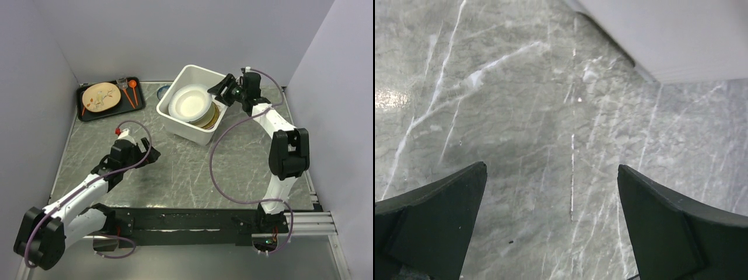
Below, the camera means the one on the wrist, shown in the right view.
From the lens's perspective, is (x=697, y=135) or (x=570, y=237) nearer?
(x=570, y=237)

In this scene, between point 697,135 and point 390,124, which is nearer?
point 390,124

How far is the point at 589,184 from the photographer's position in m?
0.288

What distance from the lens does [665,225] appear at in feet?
0.264

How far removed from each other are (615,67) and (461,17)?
0.196 metres

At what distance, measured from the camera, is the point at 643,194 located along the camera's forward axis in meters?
0.102

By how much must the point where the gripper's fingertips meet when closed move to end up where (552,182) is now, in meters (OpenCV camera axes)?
(-0.003, 0.029, 0.109)

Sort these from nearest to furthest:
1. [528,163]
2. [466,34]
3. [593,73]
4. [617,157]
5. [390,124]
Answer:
1. [390,124]
2. [466,34]
3. [528,163]
4. [593,73]
5. [617,157]

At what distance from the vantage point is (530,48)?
238mm

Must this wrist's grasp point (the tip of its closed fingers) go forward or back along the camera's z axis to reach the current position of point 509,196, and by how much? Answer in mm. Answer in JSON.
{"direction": "forward", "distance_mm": 81}

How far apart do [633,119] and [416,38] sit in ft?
0.892

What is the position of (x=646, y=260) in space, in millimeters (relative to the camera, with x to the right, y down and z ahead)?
(38, 52, 99)

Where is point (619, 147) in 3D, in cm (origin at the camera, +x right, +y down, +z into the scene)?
(8.1, 0.8, 31.6)

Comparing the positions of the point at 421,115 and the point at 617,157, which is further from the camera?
the point at 617,157

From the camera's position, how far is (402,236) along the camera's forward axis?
2.81 inches

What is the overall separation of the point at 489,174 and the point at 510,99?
77 mm

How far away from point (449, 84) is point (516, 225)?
0.493ft

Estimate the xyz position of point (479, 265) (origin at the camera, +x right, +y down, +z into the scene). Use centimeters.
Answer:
(-7.7, 11.8, 21.5)

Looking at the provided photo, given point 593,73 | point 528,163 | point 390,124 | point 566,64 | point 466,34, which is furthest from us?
point 593,73

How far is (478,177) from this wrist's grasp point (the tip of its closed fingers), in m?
0.045

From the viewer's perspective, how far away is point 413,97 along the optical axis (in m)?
0.182

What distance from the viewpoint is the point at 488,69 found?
214mm

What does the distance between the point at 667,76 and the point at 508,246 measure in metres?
0.283

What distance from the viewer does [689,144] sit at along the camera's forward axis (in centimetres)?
42.1

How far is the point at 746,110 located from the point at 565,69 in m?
0.560

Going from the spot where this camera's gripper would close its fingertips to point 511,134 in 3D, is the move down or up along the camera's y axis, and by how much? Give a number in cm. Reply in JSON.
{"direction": "up", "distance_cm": 2.5}

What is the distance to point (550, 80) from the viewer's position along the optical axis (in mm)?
252
